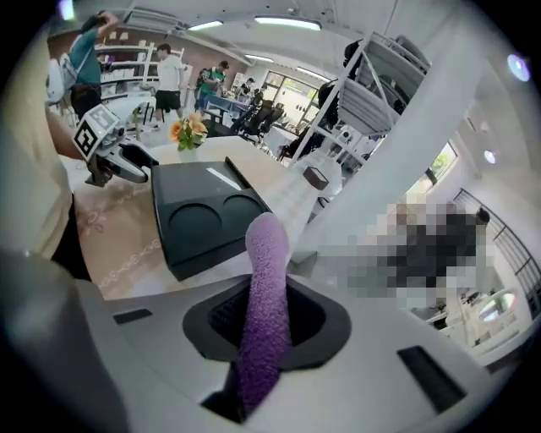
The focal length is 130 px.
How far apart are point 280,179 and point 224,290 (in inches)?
20.74

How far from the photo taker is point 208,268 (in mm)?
204

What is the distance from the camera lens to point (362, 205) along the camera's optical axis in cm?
70.3

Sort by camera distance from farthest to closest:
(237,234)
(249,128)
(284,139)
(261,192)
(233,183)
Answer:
(249,128)
(284,139)
(261,192)
(233,183)
(237,234)

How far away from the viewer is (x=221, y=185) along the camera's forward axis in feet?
0.912

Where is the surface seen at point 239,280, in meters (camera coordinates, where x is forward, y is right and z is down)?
(0.089, -0.024, 0.052)

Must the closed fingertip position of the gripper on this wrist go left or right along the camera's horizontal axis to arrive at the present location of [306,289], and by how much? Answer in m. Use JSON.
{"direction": "right", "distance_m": 0.030}

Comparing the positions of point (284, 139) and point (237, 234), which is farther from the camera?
point (284, 139)

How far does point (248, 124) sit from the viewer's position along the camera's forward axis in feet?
7.305

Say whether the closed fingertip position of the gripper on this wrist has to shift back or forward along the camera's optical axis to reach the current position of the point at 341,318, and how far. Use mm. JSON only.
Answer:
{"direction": "back", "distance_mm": 61}

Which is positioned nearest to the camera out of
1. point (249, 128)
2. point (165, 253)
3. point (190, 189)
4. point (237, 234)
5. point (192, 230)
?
point (165, 253)

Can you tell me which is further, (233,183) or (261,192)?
(261,192)

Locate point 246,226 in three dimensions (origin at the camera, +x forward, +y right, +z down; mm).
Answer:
(220, -43, 25)

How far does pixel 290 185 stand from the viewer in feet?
1.839

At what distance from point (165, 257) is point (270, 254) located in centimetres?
14.4

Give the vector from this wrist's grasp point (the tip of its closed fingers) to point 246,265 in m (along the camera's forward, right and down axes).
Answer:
(0.145, -0.045, 0.059)

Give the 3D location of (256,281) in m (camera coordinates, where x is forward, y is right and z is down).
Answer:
(0.084, -0.010, 0.049)

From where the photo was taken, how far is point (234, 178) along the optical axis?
1.037 ft

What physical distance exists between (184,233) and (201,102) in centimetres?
364.2

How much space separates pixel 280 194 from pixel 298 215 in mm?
108

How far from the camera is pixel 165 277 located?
16.8cm

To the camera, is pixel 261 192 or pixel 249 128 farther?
pixel 249 128

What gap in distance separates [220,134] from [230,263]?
1.771m

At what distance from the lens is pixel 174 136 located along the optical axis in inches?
10.71

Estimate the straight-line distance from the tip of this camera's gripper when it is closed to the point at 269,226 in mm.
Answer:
41

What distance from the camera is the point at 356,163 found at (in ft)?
13.322

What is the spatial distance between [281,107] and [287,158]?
1.375 m
